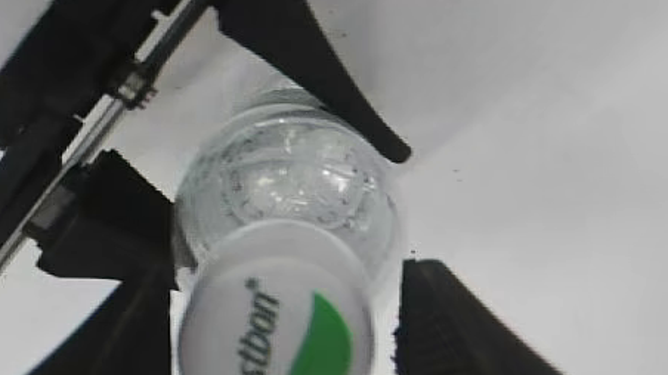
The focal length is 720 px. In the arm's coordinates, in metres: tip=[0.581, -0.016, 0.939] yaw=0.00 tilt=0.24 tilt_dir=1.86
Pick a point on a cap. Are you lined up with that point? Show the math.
Cap: at (275, 350)
Going straight down, the gripper lands at: (287, 318)
Error right in the picture ≈ -0.001 m
Error up in the picture ≈ 0.001 m
Picture right, in the arm's axes = (cos(yaw), sin(yaw)) = (cos(0.00), sin(0.00)) = (1.000, 0.000)
Picture up, in the arm's axes = (-sin(yaw), cos(yaw)) = (0.000, 1.000)
Move = error right × picture right + error up × picture up = -0.001 × (1.000, 0.000) + 0.001 × (0.000, 1.000) = (-0.001, 0.001) m
Goal = tip + move = (0.581, -0.016) + (-0.001, 0.001) = (0.580, -0.015) m
Length of the move = √((-0.001)² + 0.001²) = 0.001 m
Lined up (within 0.02 m)? 0.001 < 0.02, so yes
